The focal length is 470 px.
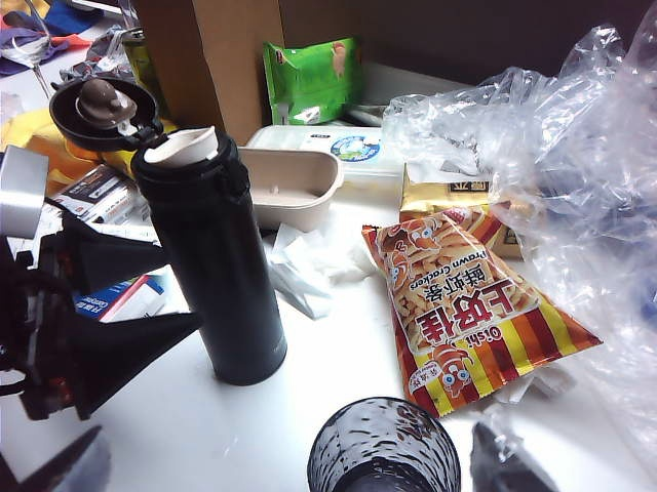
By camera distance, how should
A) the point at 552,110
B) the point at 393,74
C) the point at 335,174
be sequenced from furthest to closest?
the point at 393,74, the point at 335,174, the point at 552,110

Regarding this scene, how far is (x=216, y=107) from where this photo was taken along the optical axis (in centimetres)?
58.4

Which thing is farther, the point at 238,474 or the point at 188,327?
the point at 238,474

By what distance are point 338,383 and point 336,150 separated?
1.030 feet

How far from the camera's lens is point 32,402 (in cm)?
23.9

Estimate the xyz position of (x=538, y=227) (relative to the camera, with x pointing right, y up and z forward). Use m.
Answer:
(0.155, 0.013, 0.356)

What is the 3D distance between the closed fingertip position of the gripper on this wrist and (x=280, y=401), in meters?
0.292

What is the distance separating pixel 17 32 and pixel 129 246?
0.562 m

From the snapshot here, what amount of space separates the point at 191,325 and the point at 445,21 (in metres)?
0.548

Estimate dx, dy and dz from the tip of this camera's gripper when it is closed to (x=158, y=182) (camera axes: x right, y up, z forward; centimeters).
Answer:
(-8.6, 7.0, 15.7)

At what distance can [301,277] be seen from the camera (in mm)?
442

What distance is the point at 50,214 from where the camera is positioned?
51.8cm

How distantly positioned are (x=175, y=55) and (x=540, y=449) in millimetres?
552

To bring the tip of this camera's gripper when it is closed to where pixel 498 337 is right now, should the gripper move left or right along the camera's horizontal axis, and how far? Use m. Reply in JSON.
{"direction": "right", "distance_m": 0.129}

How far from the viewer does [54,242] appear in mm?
328

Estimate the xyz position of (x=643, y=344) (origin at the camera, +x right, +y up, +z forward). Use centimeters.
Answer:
(19.6, -6.4, 29.8)

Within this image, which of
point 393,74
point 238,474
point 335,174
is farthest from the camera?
point 393,74

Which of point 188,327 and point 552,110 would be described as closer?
point 188,327

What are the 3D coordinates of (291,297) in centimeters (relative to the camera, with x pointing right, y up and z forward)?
(-4.2, -5.2, 45.1)

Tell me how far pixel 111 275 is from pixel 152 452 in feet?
0.445

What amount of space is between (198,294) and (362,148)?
1.115 feet

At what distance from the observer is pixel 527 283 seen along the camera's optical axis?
1.161ft

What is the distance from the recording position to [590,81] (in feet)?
1.173

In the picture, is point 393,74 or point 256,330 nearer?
point 256,330

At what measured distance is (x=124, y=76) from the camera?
0.846 m

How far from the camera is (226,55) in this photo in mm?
570

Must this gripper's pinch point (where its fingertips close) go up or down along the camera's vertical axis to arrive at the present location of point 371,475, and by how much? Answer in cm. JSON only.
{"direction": "down", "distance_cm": 11.3}
